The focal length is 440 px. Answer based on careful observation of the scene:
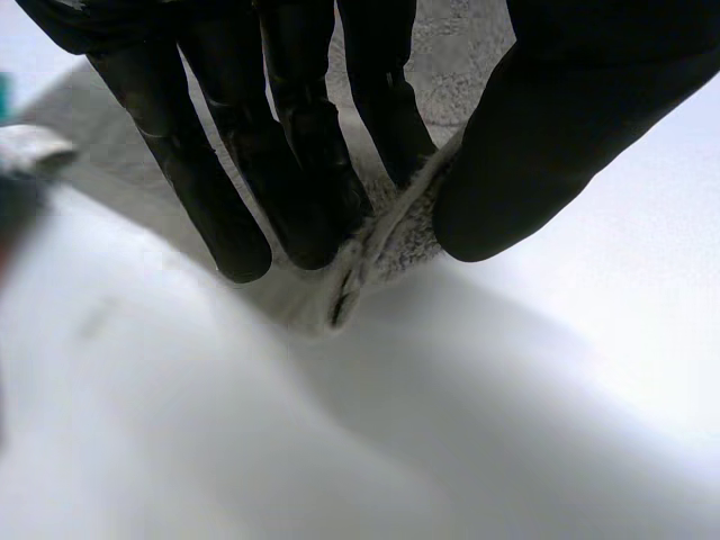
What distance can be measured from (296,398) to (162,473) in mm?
72

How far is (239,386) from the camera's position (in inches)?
8.74

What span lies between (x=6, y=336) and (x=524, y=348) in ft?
0.93

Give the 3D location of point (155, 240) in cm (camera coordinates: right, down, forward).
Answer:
(-12.2, -2.0, 26.2)

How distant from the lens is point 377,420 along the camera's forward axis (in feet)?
0.69

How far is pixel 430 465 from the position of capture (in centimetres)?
19.9

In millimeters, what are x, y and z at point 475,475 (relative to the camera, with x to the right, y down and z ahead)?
(51, 90, 195)

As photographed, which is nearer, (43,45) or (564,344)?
(564,344)

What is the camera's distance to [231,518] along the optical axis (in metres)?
0.20

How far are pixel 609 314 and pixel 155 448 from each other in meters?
0.23

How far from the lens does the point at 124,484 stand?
0.687 ft

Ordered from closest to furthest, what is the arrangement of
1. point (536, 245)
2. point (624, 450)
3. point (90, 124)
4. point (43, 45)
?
point (624, 450) < point (536, 245) < point (90, 124) < point (43, 45)

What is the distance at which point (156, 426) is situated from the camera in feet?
0.72

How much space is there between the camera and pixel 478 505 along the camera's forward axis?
19.0 cm

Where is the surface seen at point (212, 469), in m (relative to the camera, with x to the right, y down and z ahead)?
(-0.071, 0.093, 0.208)

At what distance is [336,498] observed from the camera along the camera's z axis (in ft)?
0.65

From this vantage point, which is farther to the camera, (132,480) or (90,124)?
(90,124)

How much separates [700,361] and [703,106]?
0.15m

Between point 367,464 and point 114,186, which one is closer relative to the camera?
point 367,464

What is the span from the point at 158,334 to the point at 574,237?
22.9 cm

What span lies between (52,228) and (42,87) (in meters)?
0.17

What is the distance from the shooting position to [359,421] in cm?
20.9

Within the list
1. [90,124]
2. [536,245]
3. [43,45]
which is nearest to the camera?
[536,245]
